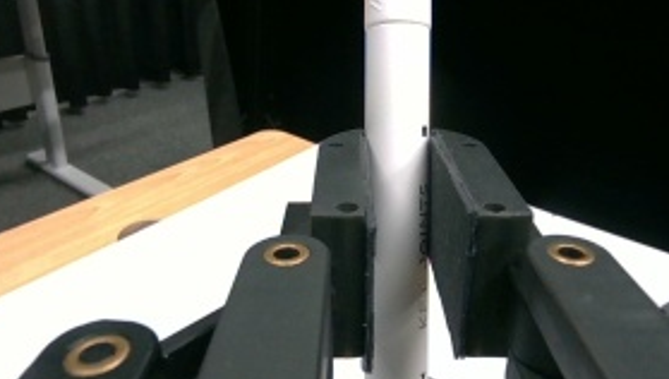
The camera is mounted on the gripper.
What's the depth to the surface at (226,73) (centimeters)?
137.6 cm from the camera.
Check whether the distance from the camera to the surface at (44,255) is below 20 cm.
No.
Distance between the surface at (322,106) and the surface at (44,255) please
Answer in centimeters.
I get 67.9 cm.
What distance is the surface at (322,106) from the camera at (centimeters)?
Roughly 101.5 cm from the viewpoint.
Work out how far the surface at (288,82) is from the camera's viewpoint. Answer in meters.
Its depth is about 1.089 m.
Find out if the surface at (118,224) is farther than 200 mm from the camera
Yes.
